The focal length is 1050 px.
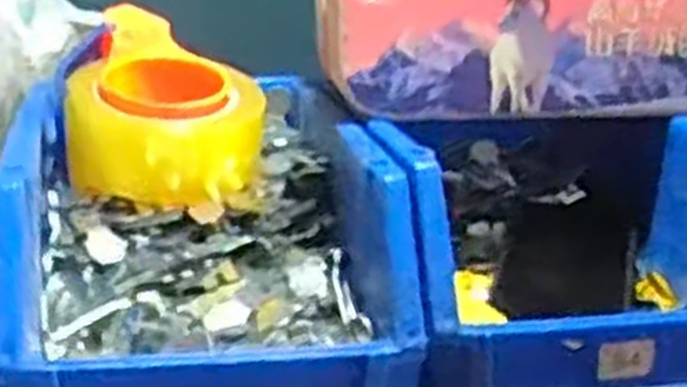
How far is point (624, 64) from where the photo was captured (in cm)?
63.5

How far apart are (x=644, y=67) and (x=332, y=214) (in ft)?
0.686

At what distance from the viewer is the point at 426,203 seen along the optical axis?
0.523 metres

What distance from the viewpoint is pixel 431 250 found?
1.691 ft

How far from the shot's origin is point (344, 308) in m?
0.569

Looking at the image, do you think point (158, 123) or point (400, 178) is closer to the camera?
point (400, 178)

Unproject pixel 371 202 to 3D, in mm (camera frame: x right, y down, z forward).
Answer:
(14, 5, 543)

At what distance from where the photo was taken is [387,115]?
0.623 metres

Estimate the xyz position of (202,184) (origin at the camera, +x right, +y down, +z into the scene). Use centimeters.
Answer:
(-8.5, -0.5, 63.4)

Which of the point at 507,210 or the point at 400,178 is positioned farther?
the point at 507,210

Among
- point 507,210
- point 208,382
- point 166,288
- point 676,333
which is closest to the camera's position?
point 208,382

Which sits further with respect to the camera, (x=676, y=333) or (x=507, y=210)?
(x=507, y=210)

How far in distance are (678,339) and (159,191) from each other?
12.10 inches

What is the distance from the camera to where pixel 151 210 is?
2.055ft

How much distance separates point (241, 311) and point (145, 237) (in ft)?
0.274

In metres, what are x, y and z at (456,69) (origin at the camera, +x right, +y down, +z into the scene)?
(0.067, -0.073, 0.625)

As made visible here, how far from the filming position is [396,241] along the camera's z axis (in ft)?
1.707

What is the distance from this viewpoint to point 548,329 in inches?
20.58

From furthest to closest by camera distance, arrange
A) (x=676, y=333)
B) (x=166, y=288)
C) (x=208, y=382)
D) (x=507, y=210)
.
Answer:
(x=507, y=210) > (x=166, y=288) > (x=676, y=333) > (x=208, y=382)

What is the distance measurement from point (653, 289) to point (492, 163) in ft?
0.579

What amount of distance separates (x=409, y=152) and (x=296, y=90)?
24.2 centimetres

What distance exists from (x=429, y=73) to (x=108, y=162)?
0.645 ft

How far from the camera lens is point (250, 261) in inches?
24.42
